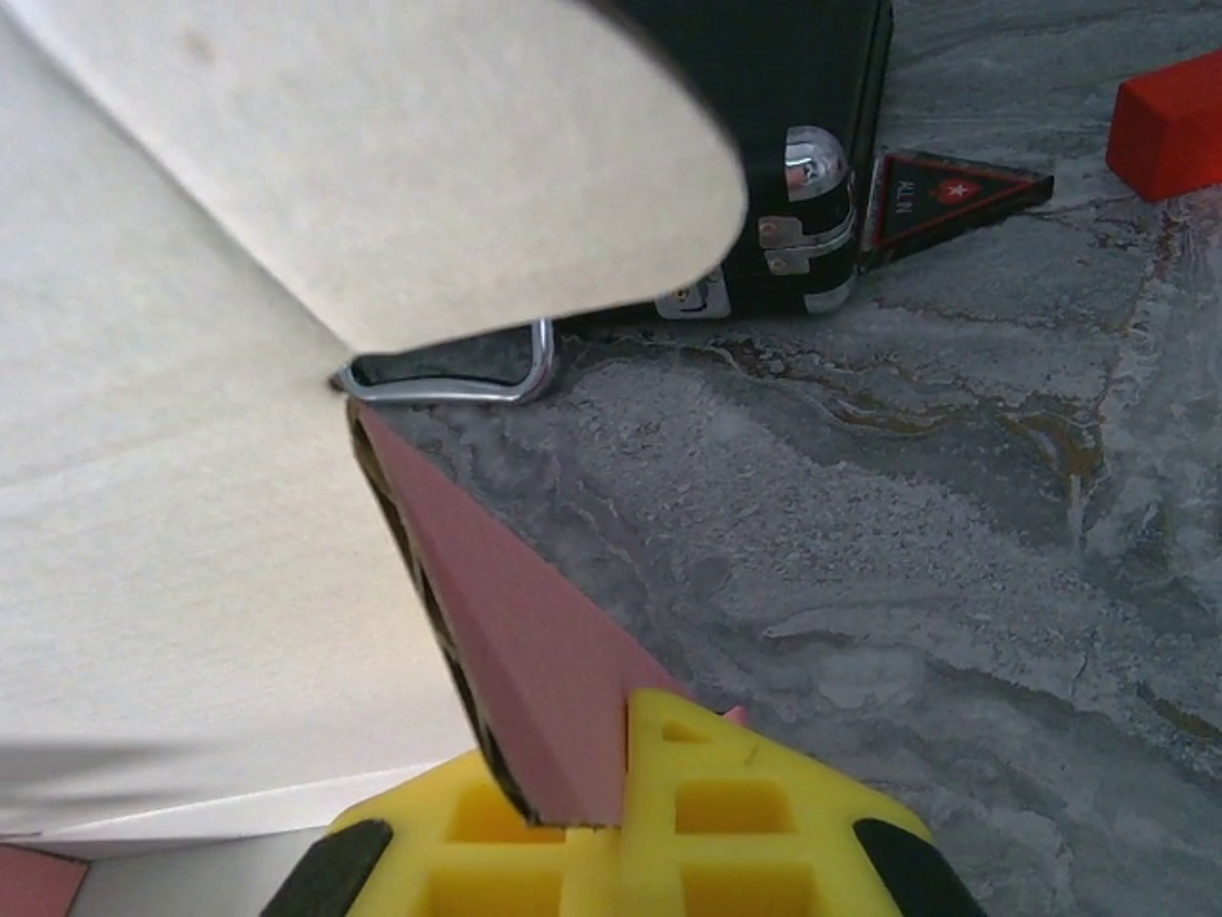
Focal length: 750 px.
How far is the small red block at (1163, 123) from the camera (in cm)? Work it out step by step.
Real span ≈ 4.0 cm
Edges: (1163, 69), (1163, 199)
Span in pixels = 199 - 69 = 130 px
Depth = focal length * real span / span in pixels = 750 * 4.0 / 130 = 23.1 cm
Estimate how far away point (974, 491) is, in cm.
19.9
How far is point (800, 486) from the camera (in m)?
0.217
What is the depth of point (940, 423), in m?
0.216
